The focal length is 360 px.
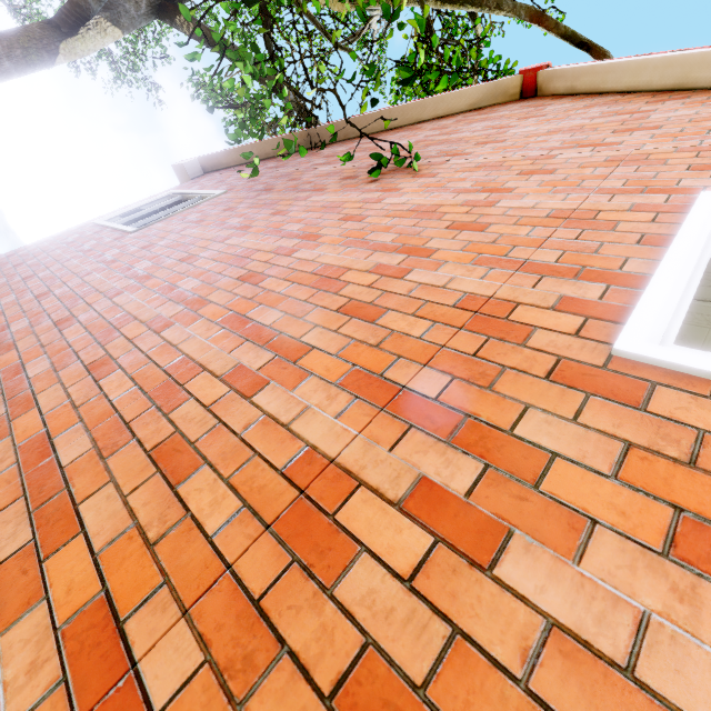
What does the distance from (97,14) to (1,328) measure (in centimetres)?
658

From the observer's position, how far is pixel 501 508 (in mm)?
869

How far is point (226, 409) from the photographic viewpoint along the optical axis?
1394mm

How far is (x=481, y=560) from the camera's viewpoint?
79 cm

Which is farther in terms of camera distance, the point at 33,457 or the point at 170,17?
the point at 170,17

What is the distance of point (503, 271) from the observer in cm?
170

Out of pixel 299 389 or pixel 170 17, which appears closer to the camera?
pixel 299 389

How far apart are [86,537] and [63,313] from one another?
89.7 inches

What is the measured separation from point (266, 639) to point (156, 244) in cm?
383

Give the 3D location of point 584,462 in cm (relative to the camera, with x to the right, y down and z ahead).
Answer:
(59, 27, 91)

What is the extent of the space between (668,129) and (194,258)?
12.7 feet

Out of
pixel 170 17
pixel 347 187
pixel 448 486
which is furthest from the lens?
pixel 170 17

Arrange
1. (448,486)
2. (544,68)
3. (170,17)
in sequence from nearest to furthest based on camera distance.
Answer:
(448,486) → (544,68) → (170,17)

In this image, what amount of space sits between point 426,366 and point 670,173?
211 cm

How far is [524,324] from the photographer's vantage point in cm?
137

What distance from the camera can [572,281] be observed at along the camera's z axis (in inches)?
59.6

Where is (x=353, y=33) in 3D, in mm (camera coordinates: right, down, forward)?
(-57, -10934, 12086)

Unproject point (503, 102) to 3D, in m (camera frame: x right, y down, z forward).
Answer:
(2.24, -3.81, 5.36)

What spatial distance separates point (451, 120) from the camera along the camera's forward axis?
17.2ft

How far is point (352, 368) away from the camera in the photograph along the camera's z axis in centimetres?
141

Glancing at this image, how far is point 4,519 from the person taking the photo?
1218 millimetres

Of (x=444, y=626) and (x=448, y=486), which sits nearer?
(x=444, y=626)

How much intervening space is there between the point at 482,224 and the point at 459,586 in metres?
1.99
